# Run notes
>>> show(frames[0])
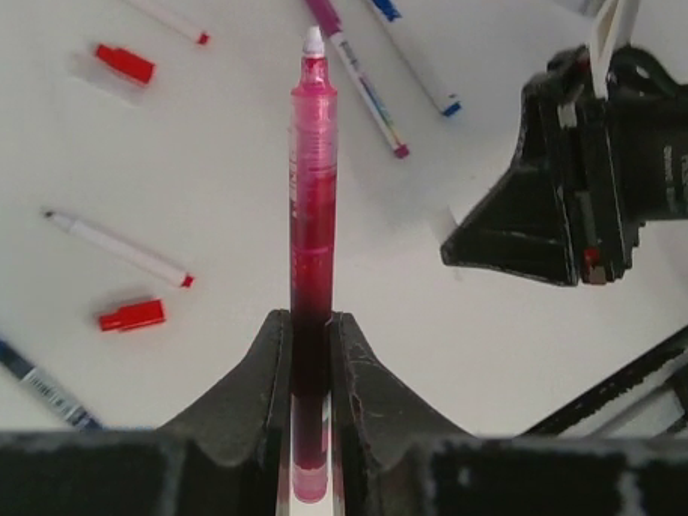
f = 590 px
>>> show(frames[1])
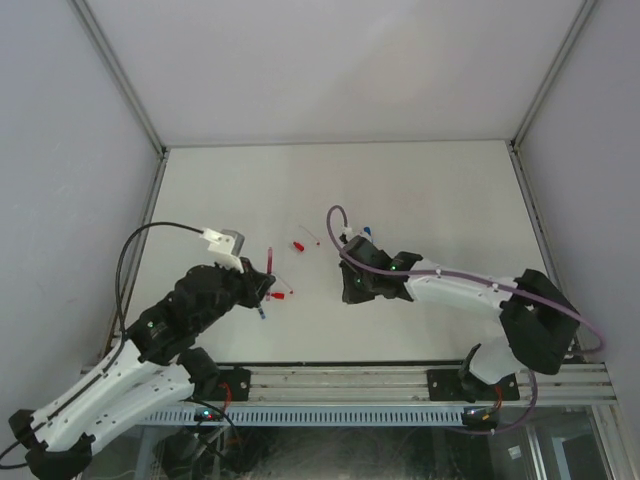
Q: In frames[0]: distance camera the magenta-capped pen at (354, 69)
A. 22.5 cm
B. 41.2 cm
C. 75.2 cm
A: B. 41.2 cm
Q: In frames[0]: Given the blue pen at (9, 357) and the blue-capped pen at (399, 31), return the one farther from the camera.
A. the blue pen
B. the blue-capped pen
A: B. the blue-capped pen
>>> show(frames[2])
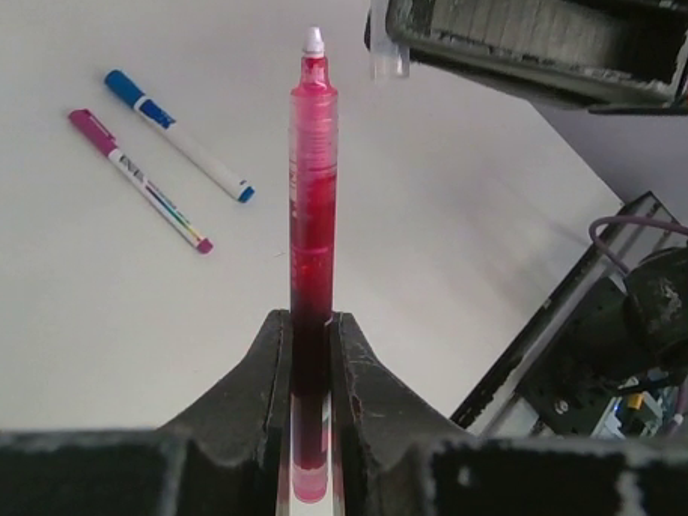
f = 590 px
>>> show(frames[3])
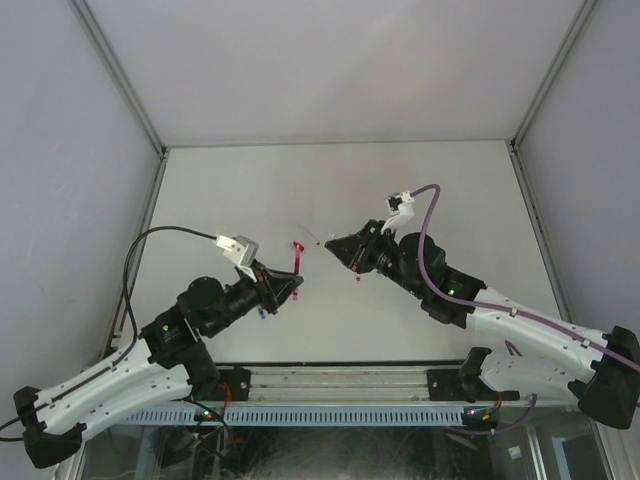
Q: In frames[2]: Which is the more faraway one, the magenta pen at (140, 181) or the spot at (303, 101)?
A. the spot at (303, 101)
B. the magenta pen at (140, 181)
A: B. the magenta pen at (140, 181)
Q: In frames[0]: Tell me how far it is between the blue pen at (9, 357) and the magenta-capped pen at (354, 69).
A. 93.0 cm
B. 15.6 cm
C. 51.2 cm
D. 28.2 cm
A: D. 28.2 cm
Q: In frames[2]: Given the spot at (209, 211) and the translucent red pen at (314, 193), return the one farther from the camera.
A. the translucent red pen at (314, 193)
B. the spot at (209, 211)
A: B. the spot at (209, 211)
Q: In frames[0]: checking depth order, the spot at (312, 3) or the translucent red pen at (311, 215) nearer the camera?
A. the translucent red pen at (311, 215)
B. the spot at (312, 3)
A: A. the translucent red pen at (311, 215)
